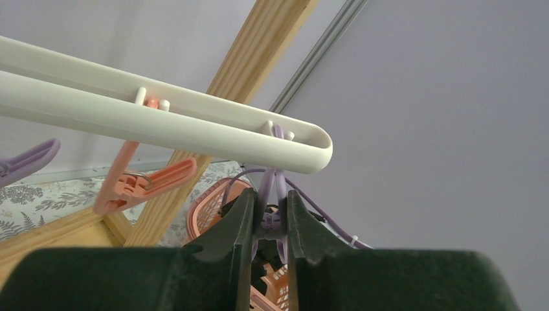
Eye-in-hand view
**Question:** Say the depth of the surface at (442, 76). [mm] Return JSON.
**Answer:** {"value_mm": 607}

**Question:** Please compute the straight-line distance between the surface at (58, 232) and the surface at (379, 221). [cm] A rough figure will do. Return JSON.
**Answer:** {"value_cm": 69}

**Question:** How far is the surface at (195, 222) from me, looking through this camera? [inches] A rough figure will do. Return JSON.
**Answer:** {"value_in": 18}

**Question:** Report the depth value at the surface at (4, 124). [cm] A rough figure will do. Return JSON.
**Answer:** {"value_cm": 44}

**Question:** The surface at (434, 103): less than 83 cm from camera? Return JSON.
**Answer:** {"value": true}

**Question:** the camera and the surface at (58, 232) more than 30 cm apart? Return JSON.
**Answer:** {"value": true}

